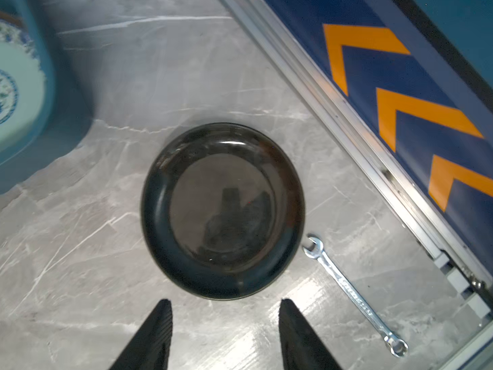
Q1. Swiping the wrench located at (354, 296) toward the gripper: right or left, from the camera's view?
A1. Left.

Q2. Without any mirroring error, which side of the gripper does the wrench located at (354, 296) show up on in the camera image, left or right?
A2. Right.

